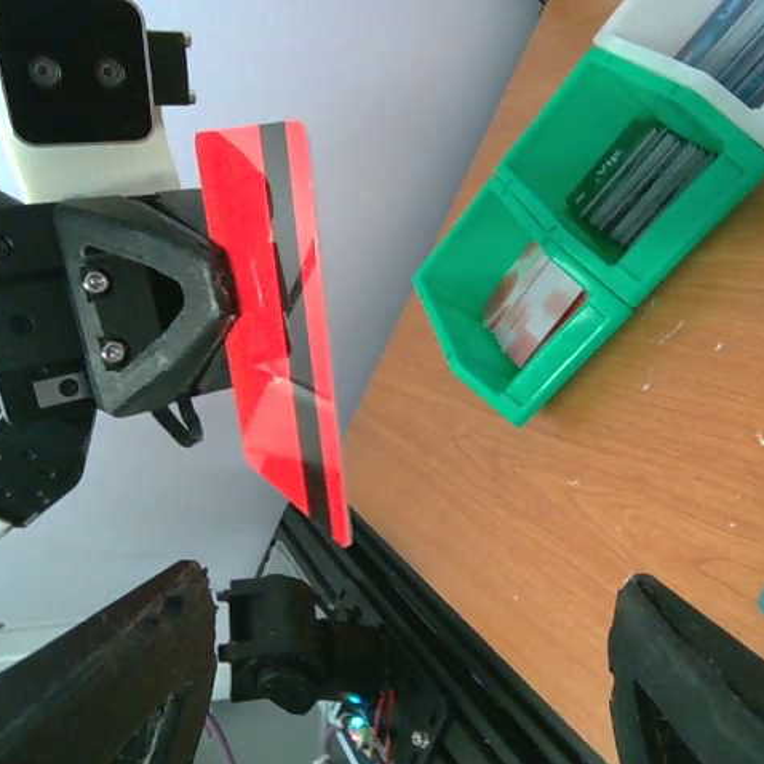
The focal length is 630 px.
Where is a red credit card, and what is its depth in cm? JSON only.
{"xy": [256, 167], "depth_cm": 12.0}
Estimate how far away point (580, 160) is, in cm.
53.1
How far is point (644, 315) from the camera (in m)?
0.447
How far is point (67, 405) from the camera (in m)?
0.204
